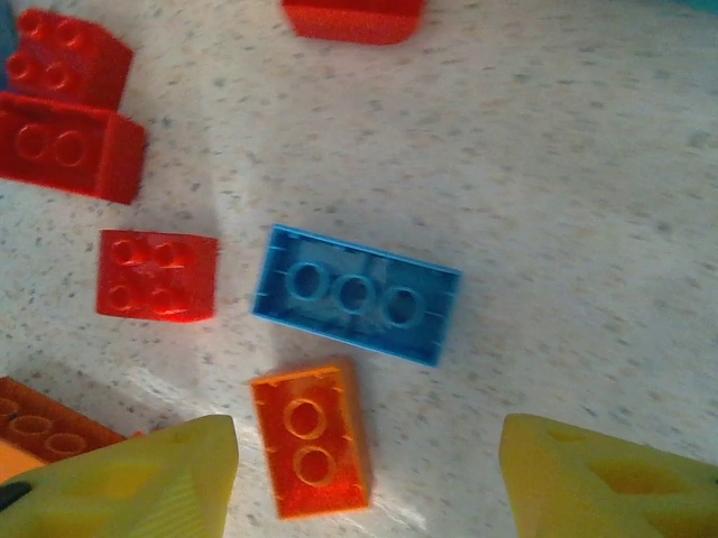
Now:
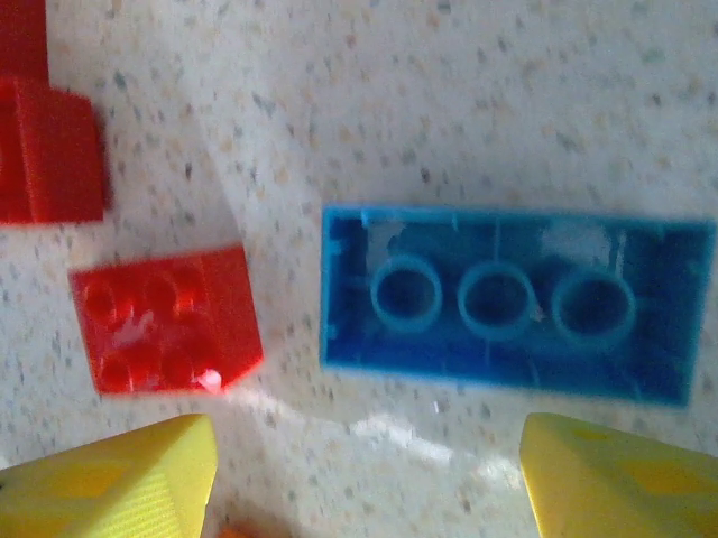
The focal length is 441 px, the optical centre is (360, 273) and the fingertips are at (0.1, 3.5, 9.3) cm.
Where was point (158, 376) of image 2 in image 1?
[146, 307]
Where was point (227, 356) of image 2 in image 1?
[194, 305]
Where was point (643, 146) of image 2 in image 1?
[457, 234]
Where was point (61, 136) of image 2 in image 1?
[122, 147]
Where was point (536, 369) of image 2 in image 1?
[367, 336]
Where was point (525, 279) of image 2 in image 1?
[372, 285]
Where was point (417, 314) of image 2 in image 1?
[312, 295]
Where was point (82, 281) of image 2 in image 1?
[112, 237]
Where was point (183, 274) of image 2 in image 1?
[180, 246]
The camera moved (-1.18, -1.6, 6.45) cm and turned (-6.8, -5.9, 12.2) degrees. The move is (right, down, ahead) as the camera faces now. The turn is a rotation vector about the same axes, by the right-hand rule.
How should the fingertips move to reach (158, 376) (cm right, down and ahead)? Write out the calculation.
In image 1: (146, 307)
Lens distortion: small
Corrected for the turn = (146, 307) rotated by (6.8, 5.9, -12.2) degrees = (207, 292)
Parallax in y = 292 − 376 = -84 px
Pixels from centre = 292 − 273 = 19 px
Depth = (focal length × move down − pixels from centre × move ahead) ÷ parallax = (441 × (-1.6) − 19 × 6.45) ÷ (-84) = (-705.6 − 122.55) ÷ (-84) = -828.15 ÷ (-84) = 9.9 cm
Right of the camera = (x − centre x) × depth ÷ focal length = (158 − 360) × 9.9 ÷ 441 = -4.5 cm
Down from the camera = (y − centre y) × depth ÷ focal length = (376 − 273) × 9.9 ÷ 441 = 2.3 cm
From the fingertips = (right, down, depth) − fingertips = (-4.5, 2.3, 9.9) − (0.1, 3.5, 9.3) = (-4.6, -1.2, 0.6) cm
Would closing now pinch that exact spot? maybe
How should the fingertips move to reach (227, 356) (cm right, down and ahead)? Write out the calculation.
In image 1: (194, 305)
Lens distortion: small
Corrected for the turn = (194, 305) rotated by (6.8, 5.9, -12.2) degrees = (249, 281)
Parallax in y = 281 − 356 = -75 px
Pixels from centre = 281 − 273 = 8 px
Depth = (focal length × move down − pixels from centre × move ahead) ÷ parallax = (441 × (-1.6) − 8 × 6.45) ÷ (-75) = (-705.6 − 51.6) ÷ (-75) = -757.2 ÷ (-75) = 10.1 cm
Right of the camera = (x − centre x) × depth ÷ focal length = (227 − 360) × 10.1 ÷ 441 = -3.0 cm
Down from the camera = (y − centre y) × depth ÷ focal length = (356 − 273) × 10.1 ÷ 441 = 1.9 cm
From the fingertips = (right, down, depth) − fingertips = (-3.0, 1.9, 10.1) − (0.1, 3.5, 9.3) = (-3.1, -1.6, 0.8) cm
Would closing now pinch that exact spot? maybe
